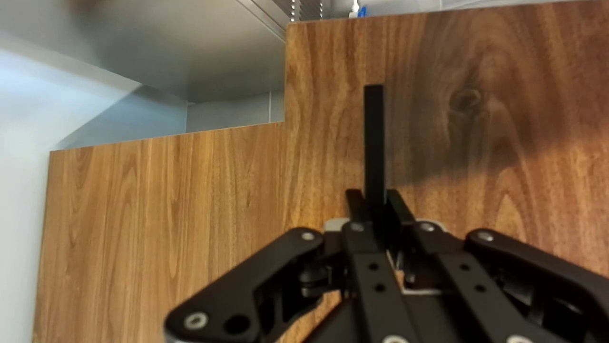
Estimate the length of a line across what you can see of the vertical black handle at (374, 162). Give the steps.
Real size: about 5.6 cm
Endpoints: (374, 84), (375, 215)
Size in pixels = sqrt((375 - 374)^2 + (215 - 84)^2) = 131 px
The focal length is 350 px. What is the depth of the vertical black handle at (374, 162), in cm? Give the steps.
Depth = focal length * real size / size in pixels = 350 * 5.6 / 131 = 15.0 cm
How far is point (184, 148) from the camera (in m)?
0.496
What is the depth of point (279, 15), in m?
0.523
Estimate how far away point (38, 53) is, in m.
0.643
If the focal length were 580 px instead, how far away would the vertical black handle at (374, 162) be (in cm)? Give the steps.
Depth = focal length * real size / size in pixels = 580 * 5.6 / 131 = 24.8 cm
